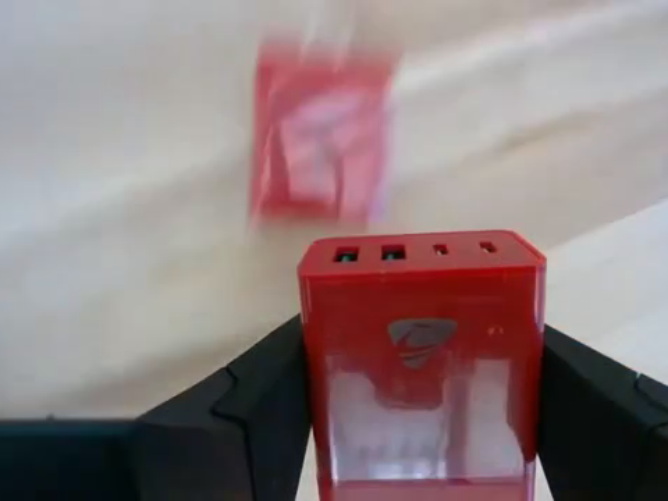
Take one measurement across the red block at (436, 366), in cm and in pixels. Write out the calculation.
Actual size ≈ 4.2 cm
Opposite edges: (311, 366), (540, 366)
Apparent size = 540 − 311 = 229 px
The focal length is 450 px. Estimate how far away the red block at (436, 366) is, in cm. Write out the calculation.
Depth = focal length × actual size / apparent size = 450 × 4.2 / 229 = 8.3 cm
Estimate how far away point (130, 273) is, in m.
0.17
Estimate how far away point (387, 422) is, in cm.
8.5
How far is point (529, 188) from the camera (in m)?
0.20
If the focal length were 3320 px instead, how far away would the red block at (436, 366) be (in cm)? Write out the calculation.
Depth = focal length × actual size / apparent size = 3320 × 4.2 / 229 = 60.9 cm
